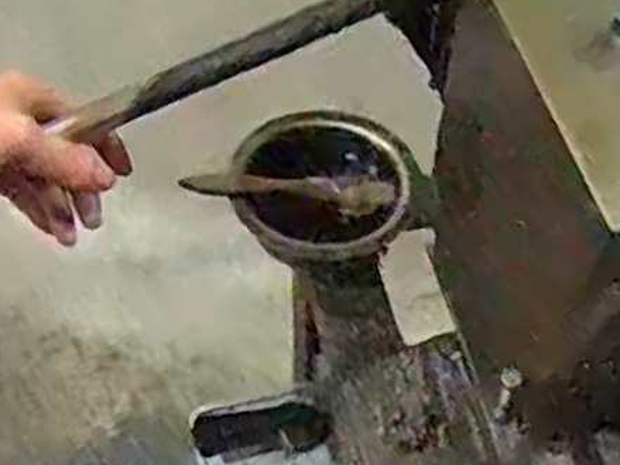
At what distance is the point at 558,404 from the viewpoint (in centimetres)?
49.2

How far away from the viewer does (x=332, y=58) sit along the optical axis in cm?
164.3

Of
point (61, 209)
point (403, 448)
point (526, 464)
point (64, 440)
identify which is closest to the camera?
point (526, 464)

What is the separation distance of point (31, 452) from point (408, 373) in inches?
39.26

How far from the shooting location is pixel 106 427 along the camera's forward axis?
1444mm

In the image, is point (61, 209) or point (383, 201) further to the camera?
point (383, 201)

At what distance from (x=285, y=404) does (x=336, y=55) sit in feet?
3.37

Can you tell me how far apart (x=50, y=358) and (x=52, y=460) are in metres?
0.18

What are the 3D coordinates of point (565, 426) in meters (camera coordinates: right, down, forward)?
(0.126, 0.096, 0.491)

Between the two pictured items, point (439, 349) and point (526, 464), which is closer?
point (526, 464)

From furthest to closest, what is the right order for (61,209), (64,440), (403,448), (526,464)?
1. (64,440)
2. (403,448)
3. (61,209)
4. (526,464)

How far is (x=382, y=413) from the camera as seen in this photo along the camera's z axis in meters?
0.66

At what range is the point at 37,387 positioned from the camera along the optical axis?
1492 millimetres

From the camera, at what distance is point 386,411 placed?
658 millimetres

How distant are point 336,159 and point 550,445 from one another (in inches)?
11.23

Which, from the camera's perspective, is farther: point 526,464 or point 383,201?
point 383,201

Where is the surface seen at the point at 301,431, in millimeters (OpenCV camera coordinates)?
(-6, 142, 699)

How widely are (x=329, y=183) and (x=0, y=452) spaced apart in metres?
1.01

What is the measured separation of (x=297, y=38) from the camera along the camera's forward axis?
55.2cm

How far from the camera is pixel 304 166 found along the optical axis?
2.324ft

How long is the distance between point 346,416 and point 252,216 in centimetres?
15.3

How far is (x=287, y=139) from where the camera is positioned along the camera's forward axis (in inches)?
28.00

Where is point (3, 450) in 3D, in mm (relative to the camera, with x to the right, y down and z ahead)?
(-477, 338, 1507)
